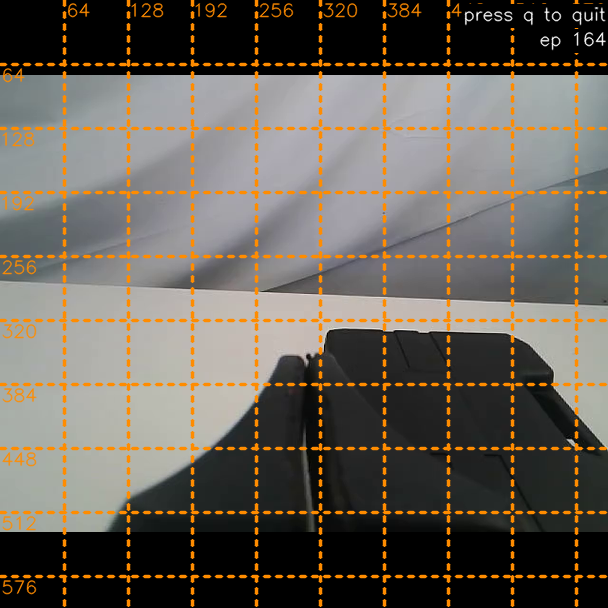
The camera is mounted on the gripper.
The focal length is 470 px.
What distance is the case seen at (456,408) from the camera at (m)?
Approximately 0.366 metres
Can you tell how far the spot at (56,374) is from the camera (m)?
Approximately 0.503 metres
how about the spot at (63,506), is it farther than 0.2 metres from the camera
Yes
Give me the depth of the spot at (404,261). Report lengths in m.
Approximately 0.999 metres
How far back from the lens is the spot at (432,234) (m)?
Approximately 0.978 metres
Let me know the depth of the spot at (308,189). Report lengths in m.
Approximately 0.926 metres
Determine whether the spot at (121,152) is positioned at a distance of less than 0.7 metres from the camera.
No
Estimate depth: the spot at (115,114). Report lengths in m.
Approximately 0.862 metres
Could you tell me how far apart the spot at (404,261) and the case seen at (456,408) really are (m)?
Approximately 0.657 metres
